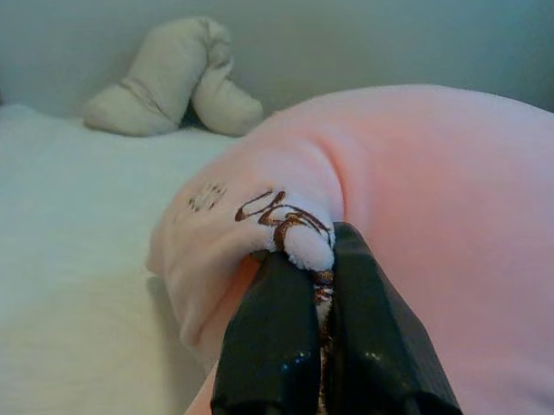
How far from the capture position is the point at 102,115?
0.90 metres

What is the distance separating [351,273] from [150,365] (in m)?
0.32

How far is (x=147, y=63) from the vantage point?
3.097 feet

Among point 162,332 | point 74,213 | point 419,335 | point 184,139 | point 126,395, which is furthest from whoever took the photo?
point 184,139

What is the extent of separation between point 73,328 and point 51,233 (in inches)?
7.72

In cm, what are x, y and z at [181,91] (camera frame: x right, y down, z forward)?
(-24.7, -30.3, 96.7)

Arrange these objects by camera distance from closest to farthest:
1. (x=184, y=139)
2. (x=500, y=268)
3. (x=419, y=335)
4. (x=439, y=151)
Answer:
1. (x=419, y=335)
2. (x=500, y=268)
3. (x=439, y=151)
4. (x=184, y=139)

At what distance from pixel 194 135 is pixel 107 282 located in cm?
62.2

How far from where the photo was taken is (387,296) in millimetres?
64

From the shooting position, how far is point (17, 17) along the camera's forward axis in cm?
93.1

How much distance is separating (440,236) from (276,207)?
0.194ft

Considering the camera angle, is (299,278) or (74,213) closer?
(299,278)

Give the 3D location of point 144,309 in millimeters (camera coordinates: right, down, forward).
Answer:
(-139, 108, 392)

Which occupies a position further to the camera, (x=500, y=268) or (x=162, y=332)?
(x=162, y=332)

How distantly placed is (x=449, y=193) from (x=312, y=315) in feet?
0.26

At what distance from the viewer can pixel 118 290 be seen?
1.357 ft

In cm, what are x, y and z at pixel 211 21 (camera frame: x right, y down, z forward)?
(-17.0, -48.8, 97.0)

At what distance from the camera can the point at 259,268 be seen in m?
0.07

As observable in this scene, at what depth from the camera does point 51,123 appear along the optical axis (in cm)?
93.1

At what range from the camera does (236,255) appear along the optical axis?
0.09 m

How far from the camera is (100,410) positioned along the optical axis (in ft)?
0.94

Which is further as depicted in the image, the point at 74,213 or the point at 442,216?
the point at 74,213

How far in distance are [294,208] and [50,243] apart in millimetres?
502
